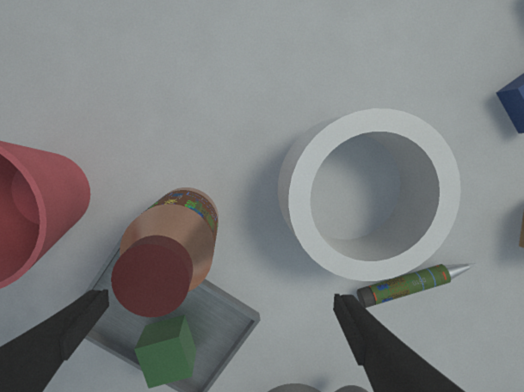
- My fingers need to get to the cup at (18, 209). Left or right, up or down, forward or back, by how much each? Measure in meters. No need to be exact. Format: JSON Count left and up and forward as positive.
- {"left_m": 0.14, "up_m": 0.01, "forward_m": 0.10}
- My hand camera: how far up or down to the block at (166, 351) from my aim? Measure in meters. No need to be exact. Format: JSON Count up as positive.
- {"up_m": -0.08}
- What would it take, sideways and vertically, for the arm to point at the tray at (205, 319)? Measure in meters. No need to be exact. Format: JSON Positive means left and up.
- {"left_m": 0.02, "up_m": -0.07}
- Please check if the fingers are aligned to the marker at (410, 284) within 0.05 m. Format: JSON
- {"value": false}
